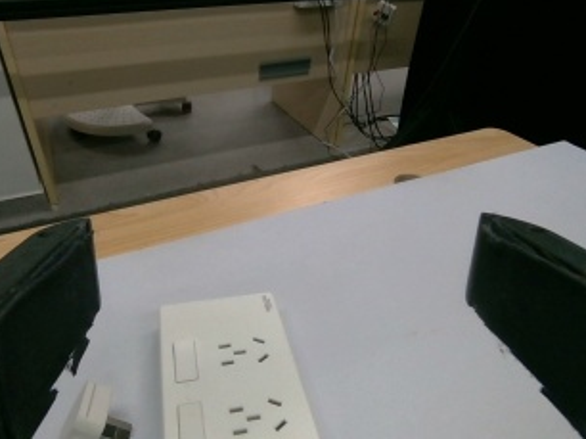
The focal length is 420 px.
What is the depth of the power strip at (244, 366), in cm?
26.9
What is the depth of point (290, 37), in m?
1.466
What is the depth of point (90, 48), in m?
1.235
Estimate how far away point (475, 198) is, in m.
0.465
